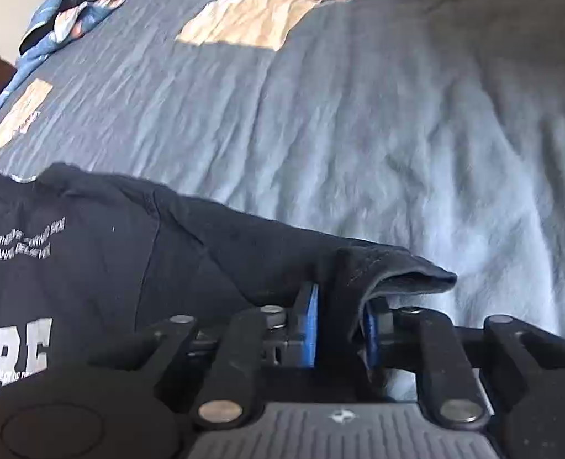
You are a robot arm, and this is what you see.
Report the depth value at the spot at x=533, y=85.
Approx. 0.187 m

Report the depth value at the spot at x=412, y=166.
Approx. 0.198 m

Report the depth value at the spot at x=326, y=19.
Approx. 0.322 m

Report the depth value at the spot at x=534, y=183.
Approx. 0.161 m

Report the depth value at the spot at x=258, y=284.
Approx. 0.192 m

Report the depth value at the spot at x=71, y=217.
Approx. 0.295 m

